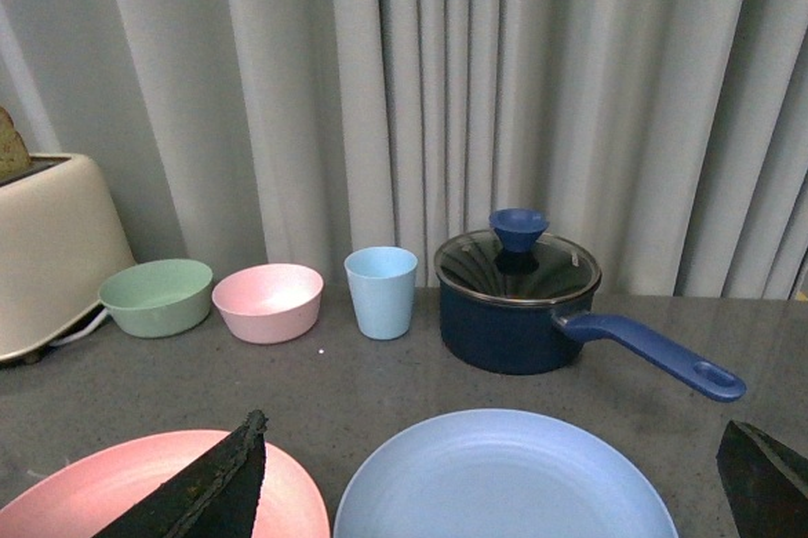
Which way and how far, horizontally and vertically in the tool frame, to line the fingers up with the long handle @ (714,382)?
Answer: Right: 7.1 inches; down: 6.3 inches.
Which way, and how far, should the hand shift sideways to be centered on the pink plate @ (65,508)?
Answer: Left: 10.5 inches.
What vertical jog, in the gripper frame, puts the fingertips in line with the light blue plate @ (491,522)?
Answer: Down: 9.9 inches.
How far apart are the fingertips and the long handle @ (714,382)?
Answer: 13.0 inches.
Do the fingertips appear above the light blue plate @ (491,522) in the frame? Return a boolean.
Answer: True.
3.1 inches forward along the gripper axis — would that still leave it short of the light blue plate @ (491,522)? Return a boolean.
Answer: True
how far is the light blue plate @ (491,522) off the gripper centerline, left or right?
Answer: Right: 1.0 inches.
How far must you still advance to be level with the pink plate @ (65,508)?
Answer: 7.0 inches.
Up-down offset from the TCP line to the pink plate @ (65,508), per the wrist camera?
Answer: Down: 9.1 inches.
